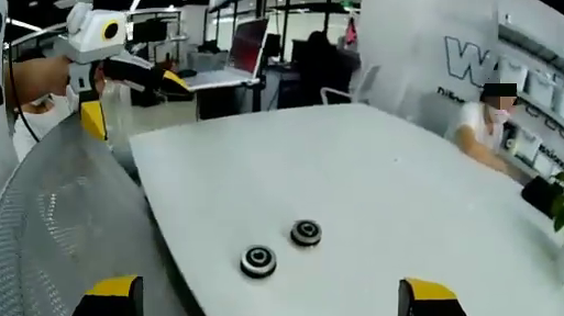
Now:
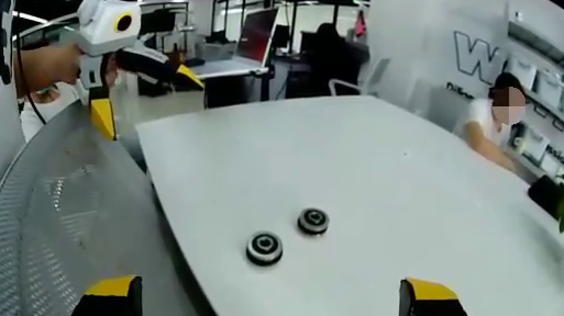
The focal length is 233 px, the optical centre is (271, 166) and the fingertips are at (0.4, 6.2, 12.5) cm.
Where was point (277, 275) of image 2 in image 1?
[271, 287]
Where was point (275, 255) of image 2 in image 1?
[269, 267]
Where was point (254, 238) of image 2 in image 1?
[248, 251]
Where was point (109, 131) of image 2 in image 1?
[99, 129]
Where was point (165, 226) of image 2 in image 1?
[159, 239]
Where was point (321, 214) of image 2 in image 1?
[314, 226]
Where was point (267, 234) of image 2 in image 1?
[261, 247]
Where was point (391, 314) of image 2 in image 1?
out of view
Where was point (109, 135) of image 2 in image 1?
[99, 134]
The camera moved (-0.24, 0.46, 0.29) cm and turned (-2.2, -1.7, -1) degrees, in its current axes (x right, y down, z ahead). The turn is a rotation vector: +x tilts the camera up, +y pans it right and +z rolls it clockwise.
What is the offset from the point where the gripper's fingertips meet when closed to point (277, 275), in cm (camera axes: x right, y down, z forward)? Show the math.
Same point in image 1: (271, 287)
Lens distortion: too large to triangulate
Estimated depth ~ 24.7 cm
Right of the camera ~ 0.7 cm
Down from the camera ~ 12.6 cm
From the fingertips = (right, down, depth) - fingertips = (0.7, 12.6, 24.7) - (0.4, 6.2, 12.5) = (0.3, 6.4, 12.2) cm
If I closed now, would that point be between the fingertips? no
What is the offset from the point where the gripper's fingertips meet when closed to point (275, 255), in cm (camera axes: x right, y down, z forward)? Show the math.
Same point in image 1: (269, 267)
Lens distortion: small
Corrected for the turn = (269, 267) rotated by (2.2, 1.7, 1) degrees = (274, 257)
Parallax in y = 257 - 255 = 2 px, too small to triangulate
Estimated depth ~ 25.2 cm
Right of the camera ~ 0.5 cm
Down from the camera ~ 10.1 cm
From the fingertips = (right, down, depth) - fingertips = (0.5, 10.1, 25.2) - (0.4, 6.2, 12.5) = (0.1, 3.9, 12.7) cm
If I closed now, would that point be between the fingertips? no
